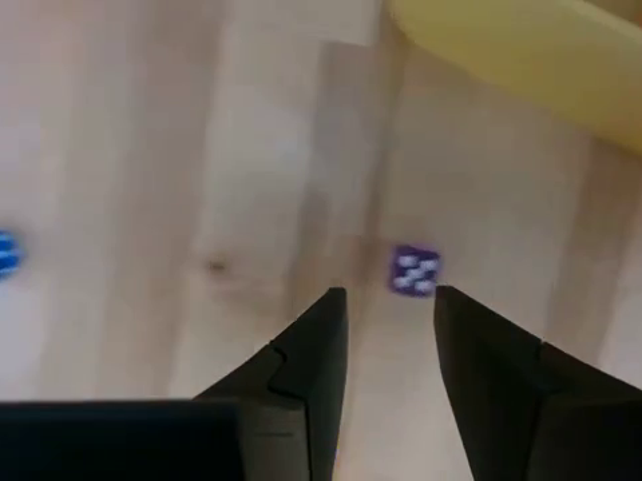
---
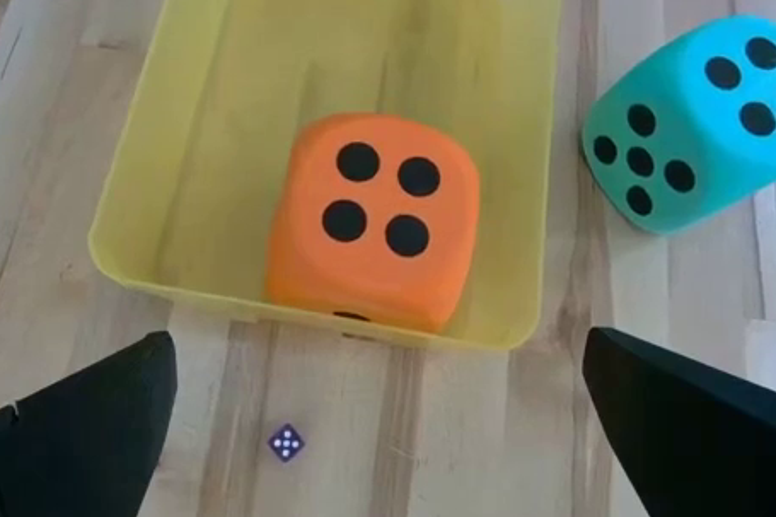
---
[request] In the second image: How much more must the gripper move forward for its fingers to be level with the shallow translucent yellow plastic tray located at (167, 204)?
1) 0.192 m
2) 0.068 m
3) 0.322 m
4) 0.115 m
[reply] 1
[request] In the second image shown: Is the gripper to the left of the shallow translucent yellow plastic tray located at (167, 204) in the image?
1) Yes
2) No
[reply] 2
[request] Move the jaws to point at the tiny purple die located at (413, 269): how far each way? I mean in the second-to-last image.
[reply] right: 0.006 m, up: 0.002 m
